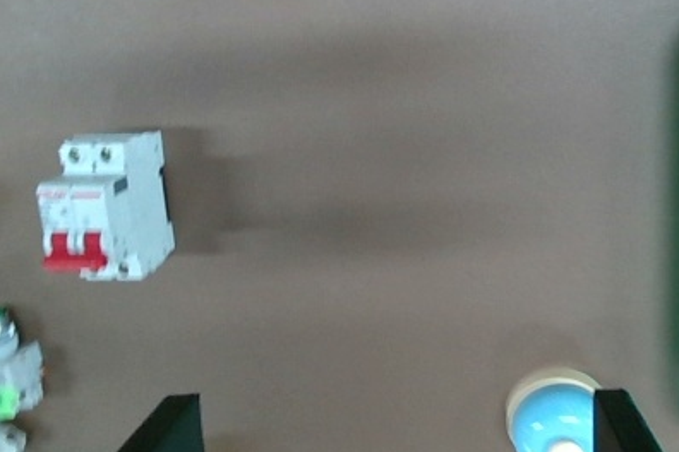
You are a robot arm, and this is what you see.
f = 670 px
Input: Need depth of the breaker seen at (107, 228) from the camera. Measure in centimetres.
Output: About 33.3 centimetres.
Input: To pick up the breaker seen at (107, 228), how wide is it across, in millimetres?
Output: 66 millimetres or so.
